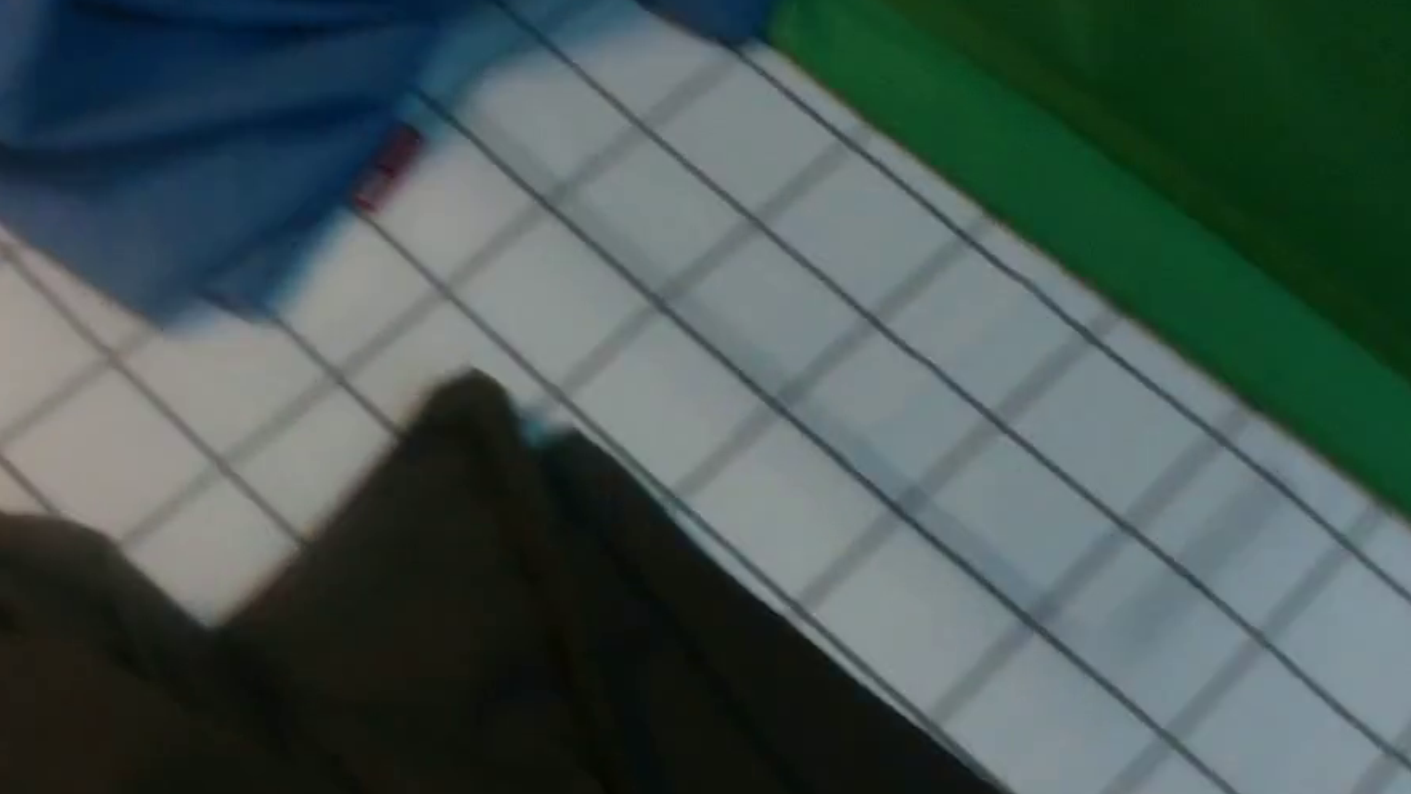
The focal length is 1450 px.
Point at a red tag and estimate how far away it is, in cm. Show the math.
Location: (402, 146)
Opposite edges: (359, 212), (416, 128)
Span in pixels = sqrt((416 - 359)**2 + (212 - 128)**2) = 102 px
Real span ~ 3.1 cm
Distance = focal length * real span / span in pixels = 1450 * 3.1 / 102 = 44.1 cm
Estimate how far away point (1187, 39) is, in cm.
39.8
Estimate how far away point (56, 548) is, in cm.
38.3
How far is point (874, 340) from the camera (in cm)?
41.9
